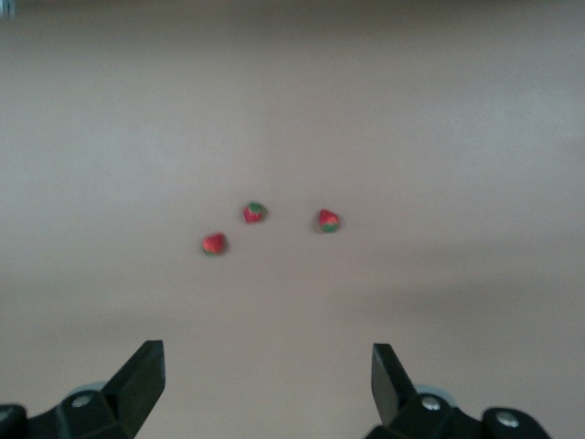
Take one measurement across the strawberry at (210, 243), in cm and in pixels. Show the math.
Physical size ~ 4.1 cm
Edges: (201, 243), (227, 243)
Size in pixels = 227 - 201 = 26 px
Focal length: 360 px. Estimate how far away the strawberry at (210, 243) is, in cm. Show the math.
Distance = focal length * physical size / size in pixels = 360 * 4.1 / 26 = 56.8 cm
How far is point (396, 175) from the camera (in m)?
0.57
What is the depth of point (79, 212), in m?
0.58
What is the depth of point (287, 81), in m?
0.55
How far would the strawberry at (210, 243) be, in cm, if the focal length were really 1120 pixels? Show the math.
Distance = focal length * physical size / size in pixels = 1120 * 4.1 / 26 = 176.6 cm
